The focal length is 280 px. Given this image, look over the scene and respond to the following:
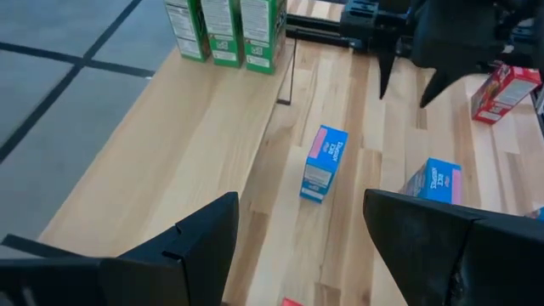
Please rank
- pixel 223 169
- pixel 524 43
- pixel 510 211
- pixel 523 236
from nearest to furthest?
pixel 523 236, pixel 524 43, pixel 223 169, pixel 510 211

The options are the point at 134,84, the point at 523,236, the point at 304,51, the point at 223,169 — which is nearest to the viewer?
the point at 523,236

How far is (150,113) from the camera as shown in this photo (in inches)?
15.13

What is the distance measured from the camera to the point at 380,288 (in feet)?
1.33

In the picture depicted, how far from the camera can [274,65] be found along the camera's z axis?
1.385ft

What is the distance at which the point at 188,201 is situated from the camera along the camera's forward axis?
12.53 inches

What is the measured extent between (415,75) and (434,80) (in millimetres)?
399

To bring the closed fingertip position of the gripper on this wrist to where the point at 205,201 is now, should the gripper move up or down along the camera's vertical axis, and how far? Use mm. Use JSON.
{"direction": "down", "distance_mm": 34}

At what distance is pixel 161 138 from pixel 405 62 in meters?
0.60

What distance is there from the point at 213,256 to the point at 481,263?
0.06 metres

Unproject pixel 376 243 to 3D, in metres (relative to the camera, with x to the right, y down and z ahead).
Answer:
(0.035, 0.030, 0.094)

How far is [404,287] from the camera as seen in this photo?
0.08m

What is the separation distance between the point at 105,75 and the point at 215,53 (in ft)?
5.78

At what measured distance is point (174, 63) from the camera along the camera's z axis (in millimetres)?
440

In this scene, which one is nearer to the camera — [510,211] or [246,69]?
[246,69]

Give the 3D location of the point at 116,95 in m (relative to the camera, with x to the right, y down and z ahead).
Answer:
(-0.985, -0.375, 1.707)

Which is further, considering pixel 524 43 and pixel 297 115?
pixel 297 115

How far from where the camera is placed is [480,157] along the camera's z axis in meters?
0.53

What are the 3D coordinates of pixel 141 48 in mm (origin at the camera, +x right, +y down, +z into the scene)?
(-945, -758, 1941)

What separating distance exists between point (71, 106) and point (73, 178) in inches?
20.73

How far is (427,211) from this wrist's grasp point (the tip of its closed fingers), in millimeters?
47

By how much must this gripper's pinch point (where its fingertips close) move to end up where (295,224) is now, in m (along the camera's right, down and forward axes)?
(0.024, 0.095, 0.346)

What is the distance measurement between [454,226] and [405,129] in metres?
0.55

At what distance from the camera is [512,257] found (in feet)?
0.15

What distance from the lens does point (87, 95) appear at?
5.590ft

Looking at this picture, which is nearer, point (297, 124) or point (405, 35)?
point (405, 35)

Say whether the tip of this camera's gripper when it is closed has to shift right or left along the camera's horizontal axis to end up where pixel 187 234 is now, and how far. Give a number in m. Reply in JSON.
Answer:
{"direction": "left", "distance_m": 0.032}
